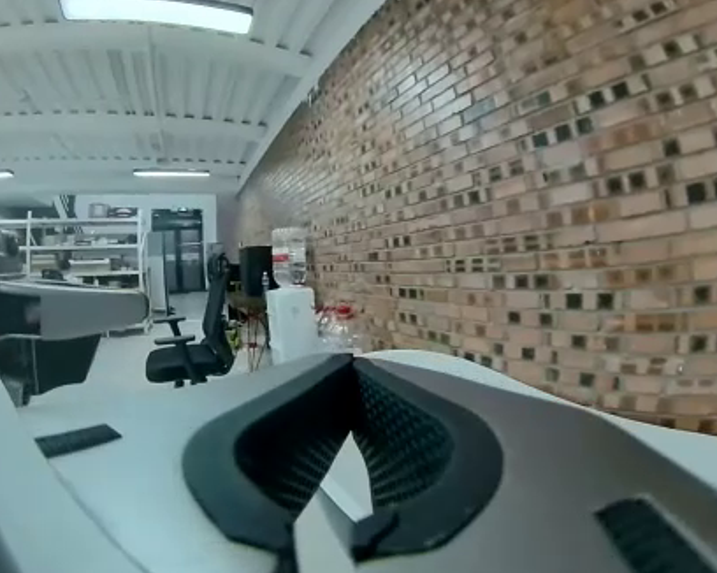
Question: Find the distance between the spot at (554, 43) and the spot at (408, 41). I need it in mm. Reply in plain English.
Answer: In the real scene, the spot at (554, 43) and the spot at (408, 41) are separated by 748 mm, point to point.

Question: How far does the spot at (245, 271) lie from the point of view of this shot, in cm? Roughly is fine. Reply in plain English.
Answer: The distance from the camera to the spot at (245, 271) is 259 cm.

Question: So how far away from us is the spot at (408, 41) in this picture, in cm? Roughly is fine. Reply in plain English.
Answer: The spot at (408, 41) sits 94 cm from the camera.

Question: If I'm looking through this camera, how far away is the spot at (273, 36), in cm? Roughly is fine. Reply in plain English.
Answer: From where the picture was taken, the spot at (273, 36) is about 156 cm away.

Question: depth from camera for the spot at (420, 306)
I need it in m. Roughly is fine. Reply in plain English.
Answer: The spot at (420, 306) lies at roughly 1.25 m from the camera.

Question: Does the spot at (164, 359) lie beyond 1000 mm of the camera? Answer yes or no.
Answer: Yes.

